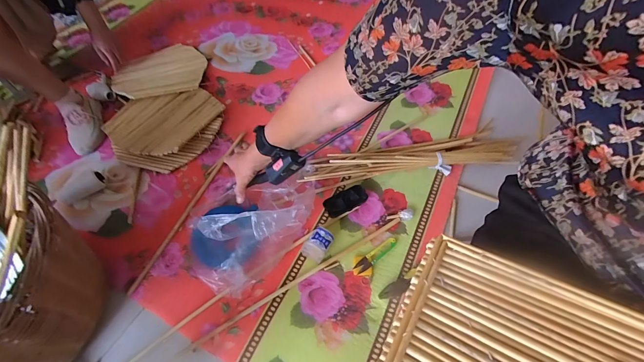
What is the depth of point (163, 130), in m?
0.839
